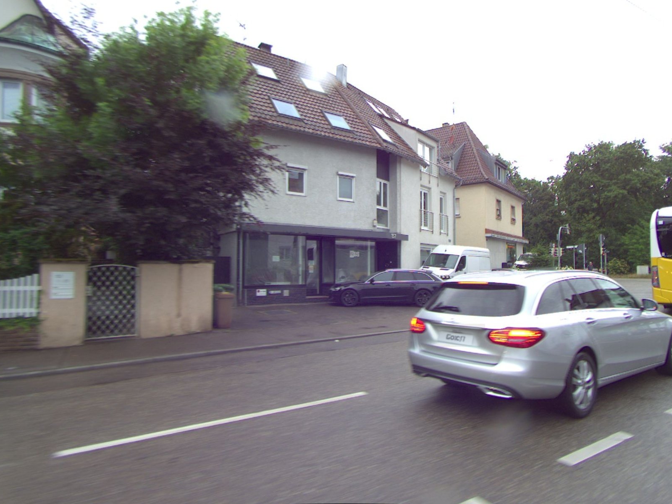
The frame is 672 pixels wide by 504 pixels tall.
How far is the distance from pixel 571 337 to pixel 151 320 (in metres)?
8.82

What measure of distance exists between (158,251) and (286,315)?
4.33 metres

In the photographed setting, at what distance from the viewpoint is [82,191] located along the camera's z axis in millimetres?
8808

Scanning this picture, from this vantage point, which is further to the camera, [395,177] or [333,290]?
[395,177]

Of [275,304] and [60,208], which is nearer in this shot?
[60,208]

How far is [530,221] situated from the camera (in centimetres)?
6319

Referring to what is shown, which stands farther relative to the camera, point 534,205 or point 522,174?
point 522,174

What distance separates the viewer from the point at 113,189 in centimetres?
811

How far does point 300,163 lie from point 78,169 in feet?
32.6

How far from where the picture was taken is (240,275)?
16285 millimetres

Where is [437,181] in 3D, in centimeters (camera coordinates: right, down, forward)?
(616, -411, 2483)

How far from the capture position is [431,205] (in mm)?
24109

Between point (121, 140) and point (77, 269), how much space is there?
2.89 m

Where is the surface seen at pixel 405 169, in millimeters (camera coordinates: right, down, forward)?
(3726, -4202, 21906)

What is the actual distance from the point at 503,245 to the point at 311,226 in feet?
76.0

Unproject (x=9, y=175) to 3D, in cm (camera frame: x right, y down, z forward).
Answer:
(-835, -188, 1087)

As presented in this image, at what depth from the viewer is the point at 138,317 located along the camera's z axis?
9.68m

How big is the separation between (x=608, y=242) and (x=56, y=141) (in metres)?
64.5

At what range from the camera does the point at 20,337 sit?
8551mm

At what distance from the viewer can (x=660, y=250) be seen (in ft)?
40.5

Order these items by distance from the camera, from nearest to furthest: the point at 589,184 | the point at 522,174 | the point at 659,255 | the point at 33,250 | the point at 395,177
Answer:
1. the point at 33,250
2. the point at 659,255
3. the point at 395,177
4. the point at 589,184
5. the point at 522,174

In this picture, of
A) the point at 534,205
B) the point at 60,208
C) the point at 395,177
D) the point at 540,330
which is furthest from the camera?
the point at 534,205

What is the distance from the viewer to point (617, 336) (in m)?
4.70
